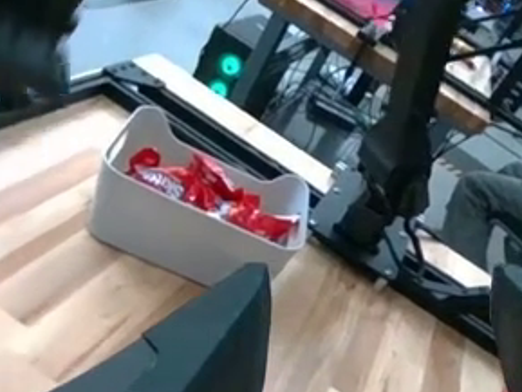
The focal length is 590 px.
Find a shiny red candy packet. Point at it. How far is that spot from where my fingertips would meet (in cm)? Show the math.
Where the fingertips would meet: at (388, 295), depth ≈ 11.0 cm
Shiny red candy packet: at (195, 185), depth ≈ 56.4 cm
Forward = object depth − fingertip depth = 56.4 − 11.0 = 45.4 cm
Right of the fingertips ≈ -14.3 cm
Down from the fingertips ≈ -2.6 cm
Distance = √(forward² + right² + down²) = √(45.4² + (-14.3)² + (-2.6)²) = 47.7 cm
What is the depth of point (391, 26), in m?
1.80
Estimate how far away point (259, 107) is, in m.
2.23
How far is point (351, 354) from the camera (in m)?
0.58
